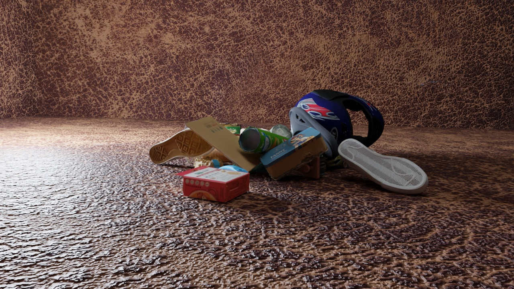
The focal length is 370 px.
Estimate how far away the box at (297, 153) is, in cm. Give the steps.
Edge pixels: (265, 168), (322, 138)
Actual span parallel to the image plane ≈ 16.9 cm
Span in the image = √((322 − 265)² + (168 − 138)²) = 64 px
Depth = focal length × actual span ÷ span in the image = 370 × 16.9 ÷ 64 = 97.7 cm
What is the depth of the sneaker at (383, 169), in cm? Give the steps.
Edge pixels: (338, 152), (427, 185)
Actual span parallel to the image plane ≈ 23.9 cm
Span in the image = √((427 − 338)² + (185 − 152)²) = 95 px
Depth = focal length × actual span ÷ span in the image = 370 × 23.9 ÷ 95 = 93.1 cm
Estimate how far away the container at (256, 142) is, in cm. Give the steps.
Edge pixels: (238, 139), (273, 147)
Actual span parallel to the image plane ≈ 11.0 cm
Span in the image = √((273 − 238)² + (147 − 139)²) = 36 px
Depth = focal length × actual span ÷ span in the image = 370 × 11.0 ÷ 36 = 113.1 cm
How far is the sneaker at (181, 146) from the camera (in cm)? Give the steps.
Edge pixels: (150, 158), (212, 146)
Actual span parallel to the image plane ≈ 18.7 cm
Span in the image = √((212 − 150)² + (158 − 146)²) = 63 px
Depth = focal length × actual span ÷ span in the image = 370 × 18.7 ÷ 63 = 109.8 cm
